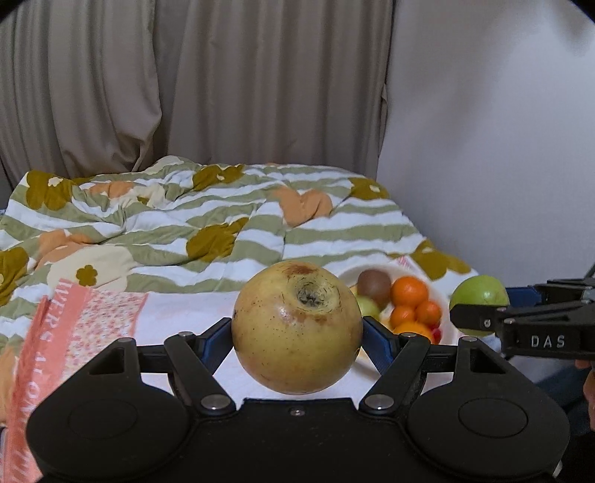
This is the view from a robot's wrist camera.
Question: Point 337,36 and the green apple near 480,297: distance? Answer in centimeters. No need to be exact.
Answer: The distance is about 138cm.

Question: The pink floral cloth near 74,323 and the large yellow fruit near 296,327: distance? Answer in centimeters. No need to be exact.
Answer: The distance is about 39cm.

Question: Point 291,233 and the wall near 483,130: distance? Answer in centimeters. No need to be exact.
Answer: The distance is about 74cm.

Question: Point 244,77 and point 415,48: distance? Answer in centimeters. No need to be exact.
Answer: The distance is about 79cm.

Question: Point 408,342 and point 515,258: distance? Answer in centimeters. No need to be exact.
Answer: The distance is about 84cm.

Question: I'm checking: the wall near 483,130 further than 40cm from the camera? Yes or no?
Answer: Yes

